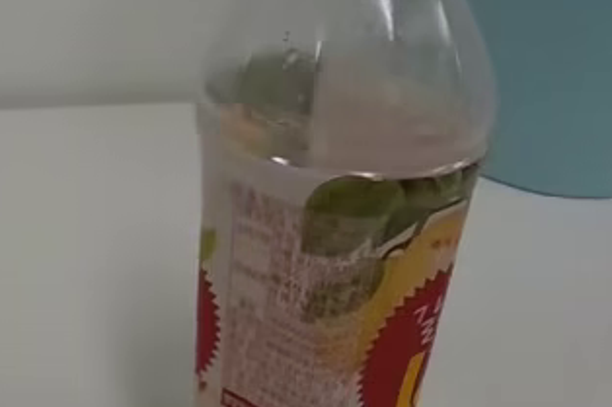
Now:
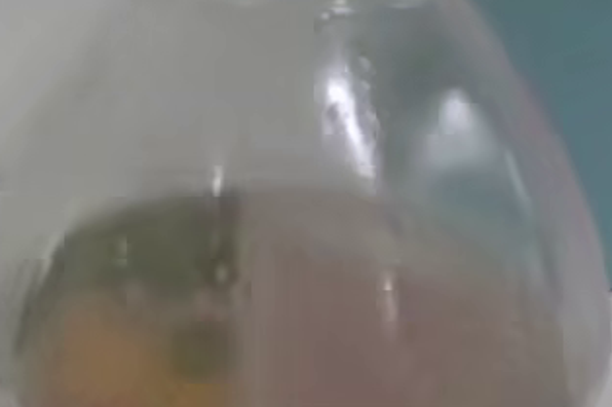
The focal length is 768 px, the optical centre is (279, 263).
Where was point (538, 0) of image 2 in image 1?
out of view
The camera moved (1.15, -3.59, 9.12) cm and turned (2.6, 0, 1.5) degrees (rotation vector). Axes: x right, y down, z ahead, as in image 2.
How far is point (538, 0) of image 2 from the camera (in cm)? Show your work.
Match in image 1: out of view, so can't triangulate
Estimated depth ≈ 32.4 cm
